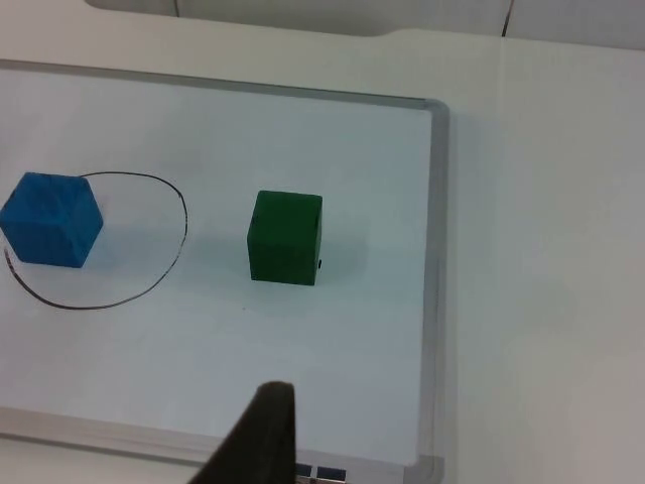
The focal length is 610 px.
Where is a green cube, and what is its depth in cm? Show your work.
Pixel: (283, 239)
Edge pixels: (279, 281), (288, 193)
Size in the image = √((288 − 279)² + (281 − 193)²) = 88 px
Real size ≈ 6.7 cm
Distance = focal length × real size / size in the image = 610 × 6.7 / 88 = 46.4 cm
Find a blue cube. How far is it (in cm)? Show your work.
Pixel: (50, 217)
Edge pixels: (47, 263), (55, 175)
Size in the image = √((55 − 47)² + (263 − 175)²) = 88 px
Real size ≈ 6.7 cm
Distance = focal length × real size / size in the image = 610 × 6.7 / 88 = 46.4 cm
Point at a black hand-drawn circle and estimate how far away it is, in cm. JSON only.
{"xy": [131, 173], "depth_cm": 54.7}
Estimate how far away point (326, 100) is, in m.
0.617
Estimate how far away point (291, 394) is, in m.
0.111
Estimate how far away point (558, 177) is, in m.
0.551
